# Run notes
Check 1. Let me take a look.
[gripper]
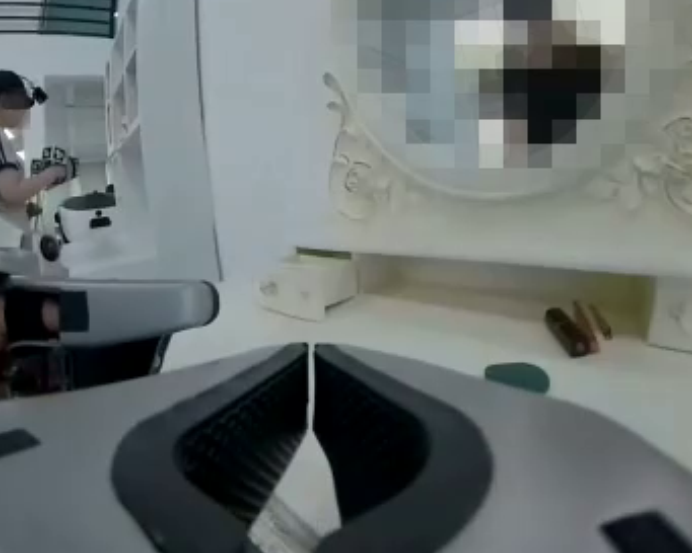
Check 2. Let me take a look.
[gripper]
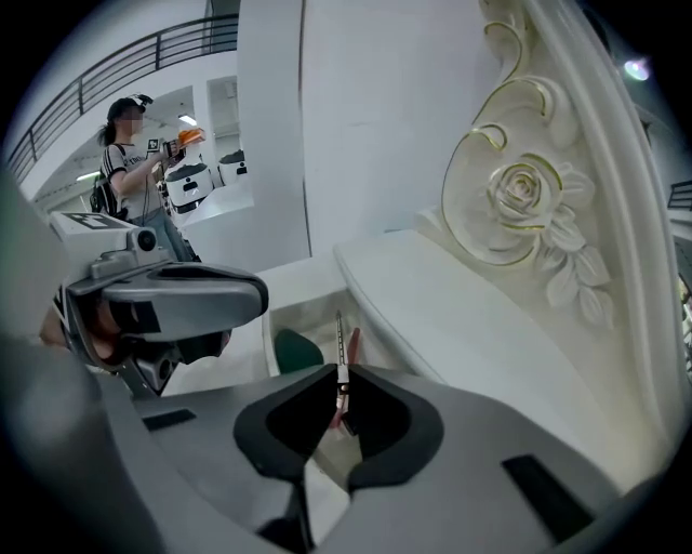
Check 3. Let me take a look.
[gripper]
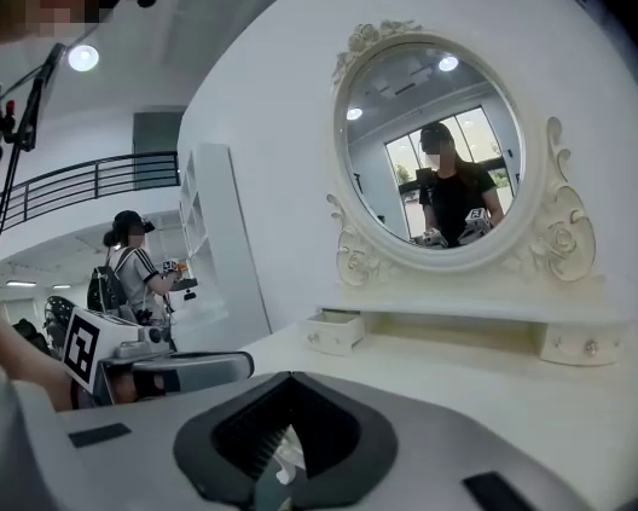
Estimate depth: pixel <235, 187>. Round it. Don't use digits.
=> Ninety-seven centimetres.
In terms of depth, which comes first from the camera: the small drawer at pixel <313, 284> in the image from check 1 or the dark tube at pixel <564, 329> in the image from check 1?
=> The dark tube.
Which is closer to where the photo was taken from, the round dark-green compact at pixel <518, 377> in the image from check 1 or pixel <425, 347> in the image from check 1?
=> The round dark-green compact at pixel <518, 377> in the image from check 1.
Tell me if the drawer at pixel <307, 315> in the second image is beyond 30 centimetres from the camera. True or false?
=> False.
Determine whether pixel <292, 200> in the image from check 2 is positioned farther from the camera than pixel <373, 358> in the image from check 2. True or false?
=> True.
